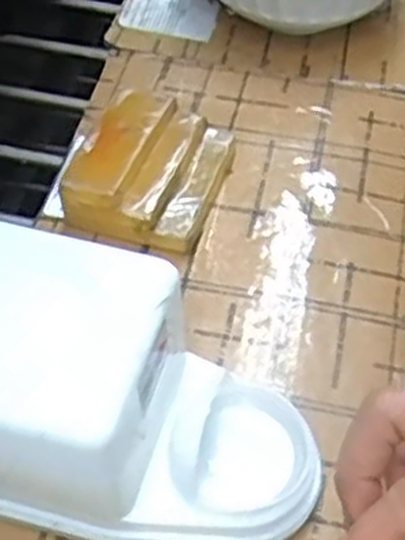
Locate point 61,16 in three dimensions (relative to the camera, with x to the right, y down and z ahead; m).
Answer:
(-0.120, -0.217, 0.722)

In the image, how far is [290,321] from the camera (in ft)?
1.532

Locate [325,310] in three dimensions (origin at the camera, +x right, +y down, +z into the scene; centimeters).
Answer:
(7.2, 2.4, 47.5)

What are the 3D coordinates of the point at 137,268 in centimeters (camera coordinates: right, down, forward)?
(-2.8, 0.0, 36.5)

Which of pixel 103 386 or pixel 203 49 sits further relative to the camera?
pixel 203 49

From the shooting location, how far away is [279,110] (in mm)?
583

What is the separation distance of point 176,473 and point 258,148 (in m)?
0.255

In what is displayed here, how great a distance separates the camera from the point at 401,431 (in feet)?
0.844

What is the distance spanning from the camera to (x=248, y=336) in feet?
1.514

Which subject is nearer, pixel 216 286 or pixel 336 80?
pixel 216 286

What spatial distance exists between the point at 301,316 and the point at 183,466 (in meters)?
0.127

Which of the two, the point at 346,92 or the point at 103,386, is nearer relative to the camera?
the point at 103,386

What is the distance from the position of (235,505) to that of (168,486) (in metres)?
0.032

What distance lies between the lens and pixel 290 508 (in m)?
0.372

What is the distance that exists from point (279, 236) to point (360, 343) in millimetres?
88

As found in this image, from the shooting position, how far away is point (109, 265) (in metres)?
0.368

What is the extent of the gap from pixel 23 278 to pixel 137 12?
367mm

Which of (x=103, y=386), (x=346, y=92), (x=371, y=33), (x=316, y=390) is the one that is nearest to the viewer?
(x=103, y=386)

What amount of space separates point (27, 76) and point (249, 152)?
264mm

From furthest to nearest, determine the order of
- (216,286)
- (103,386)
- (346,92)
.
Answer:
(346,92) → (216,286) → (103,386)

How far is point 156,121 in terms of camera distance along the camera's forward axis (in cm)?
52.0

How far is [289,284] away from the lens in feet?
1.585

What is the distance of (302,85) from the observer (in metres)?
0.602
